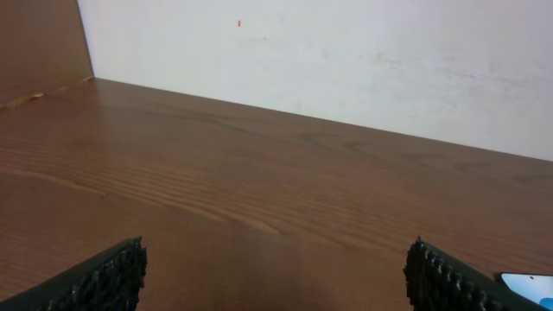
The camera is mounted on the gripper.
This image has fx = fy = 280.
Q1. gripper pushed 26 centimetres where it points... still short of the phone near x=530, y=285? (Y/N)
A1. N

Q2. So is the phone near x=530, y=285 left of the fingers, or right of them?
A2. right

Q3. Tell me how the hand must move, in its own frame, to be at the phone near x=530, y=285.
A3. right 26.3 centimetres, down 17.7 centimetres, forward 13.1 centimetres

